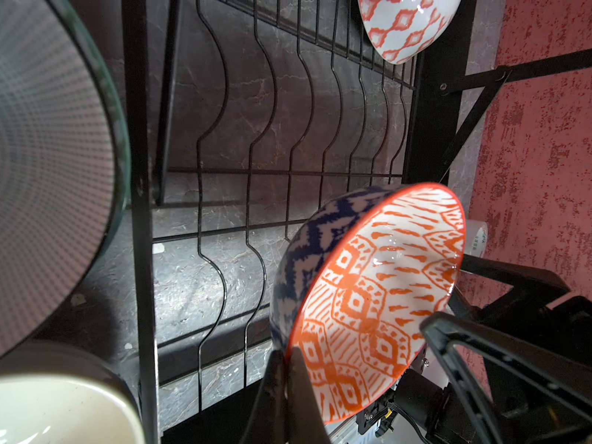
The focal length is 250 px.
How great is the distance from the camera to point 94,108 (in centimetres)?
6.8

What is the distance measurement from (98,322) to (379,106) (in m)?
0.310

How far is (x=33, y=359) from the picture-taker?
0.092 m

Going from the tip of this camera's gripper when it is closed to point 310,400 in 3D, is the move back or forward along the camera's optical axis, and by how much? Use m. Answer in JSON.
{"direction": "back", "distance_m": 0.025}

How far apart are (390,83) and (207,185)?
240mm

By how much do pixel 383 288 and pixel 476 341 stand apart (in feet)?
0.172

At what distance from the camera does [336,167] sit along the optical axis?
25.3 cm

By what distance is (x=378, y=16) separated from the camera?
200 mm

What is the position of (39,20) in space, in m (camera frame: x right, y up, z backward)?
(-0.063, 0.046, -0.058)

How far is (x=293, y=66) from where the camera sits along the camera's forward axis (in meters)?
0.200

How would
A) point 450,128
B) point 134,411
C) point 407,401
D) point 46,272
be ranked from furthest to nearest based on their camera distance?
point 407,401 > point 450,128 > point 134,411 > point 46,272

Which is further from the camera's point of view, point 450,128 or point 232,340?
point 450,128

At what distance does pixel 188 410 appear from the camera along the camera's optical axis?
0.650 feet

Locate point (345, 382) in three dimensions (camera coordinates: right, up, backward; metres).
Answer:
(0.028, -0.086, -0.144)

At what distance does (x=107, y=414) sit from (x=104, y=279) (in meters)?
0.068

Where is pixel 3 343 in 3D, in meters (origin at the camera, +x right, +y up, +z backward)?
(-0.081, -0.031, -0.066)

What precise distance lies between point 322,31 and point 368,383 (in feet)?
0.814

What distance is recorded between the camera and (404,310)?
16.2 cm

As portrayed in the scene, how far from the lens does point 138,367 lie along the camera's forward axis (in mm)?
167

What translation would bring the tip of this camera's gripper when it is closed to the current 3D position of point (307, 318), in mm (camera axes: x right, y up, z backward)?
(11, -2, -53)

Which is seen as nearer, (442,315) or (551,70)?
(442,315)

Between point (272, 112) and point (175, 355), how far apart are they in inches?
7.37

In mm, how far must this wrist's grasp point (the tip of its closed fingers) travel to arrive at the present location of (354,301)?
83

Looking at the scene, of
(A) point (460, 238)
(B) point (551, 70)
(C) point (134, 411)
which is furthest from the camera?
(B) point (551, 70)

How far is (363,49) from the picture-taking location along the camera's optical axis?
0.798 feet

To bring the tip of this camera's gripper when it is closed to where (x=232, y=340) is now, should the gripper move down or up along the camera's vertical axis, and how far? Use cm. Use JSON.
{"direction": "down", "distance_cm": 4.5}

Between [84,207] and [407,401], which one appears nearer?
[84,207]
